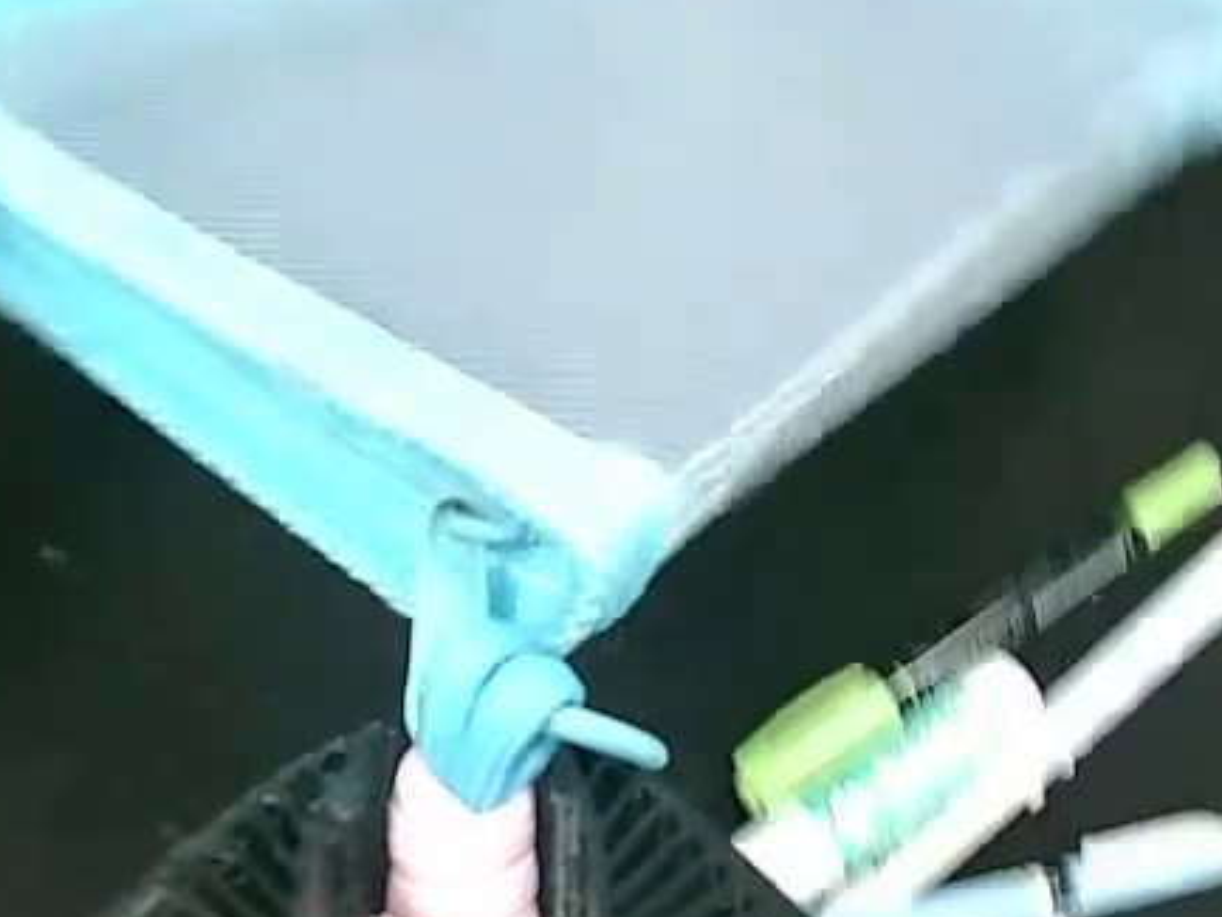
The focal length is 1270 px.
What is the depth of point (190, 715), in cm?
25.9
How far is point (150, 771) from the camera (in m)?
0.259
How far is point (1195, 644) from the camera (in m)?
0.312
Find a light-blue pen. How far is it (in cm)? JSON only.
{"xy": [1144, 864], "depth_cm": 31.3}
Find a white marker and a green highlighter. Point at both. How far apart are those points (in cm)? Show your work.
White marker: pixel (1212, 588), depth ≈ 31.1 cm
Green highlighter: pixel (848, 715), depth ≈ 29.3 cm
Gap across the image ≈ 9.7 cm
Depth gap = 31.1 − 29.3 = 1.8 cm
Total distance = √(gap across the image² + depth gap²) = √(9.7² + 1.8²) = 9.9 cm
